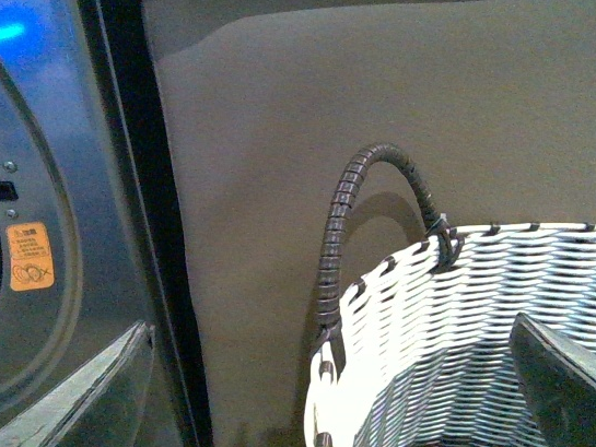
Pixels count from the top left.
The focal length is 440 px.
Checking the dark wrapped handle near (346, 197) against the spot at pixel (524, 15), the one with less depth is the dark wrapped handle near (346, 197).
In camera coordinates, the spot at pixel (296, 237) has a depth of fourteen inches.
The range from the camera to the white woven basket near (481, 333) is fifteen inches.
The spot at pixel (8, 378) has a depth from the camera of sixteen inches.
The spot at pixel (571, 238) is at a depth of fourteen inches.
The distance between the lens and the spot at pixel (287, 307) is fifteen inches.
